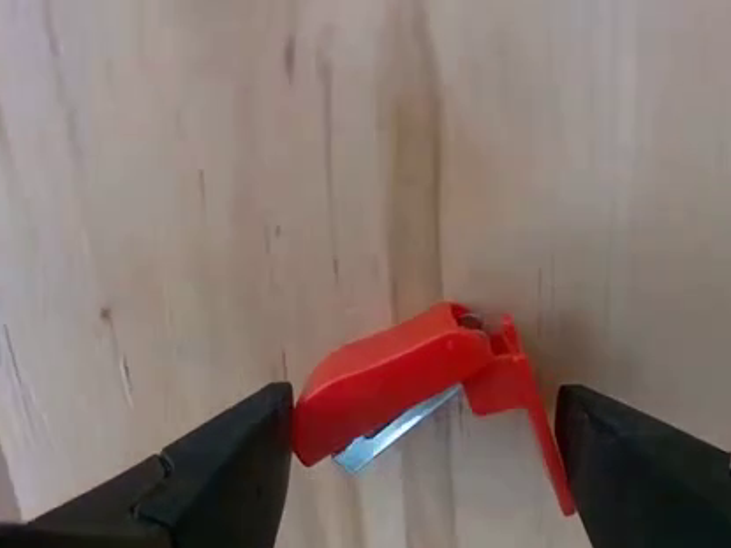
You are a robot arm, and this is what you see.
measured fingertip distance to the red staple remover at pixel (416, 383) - 0.017 metres
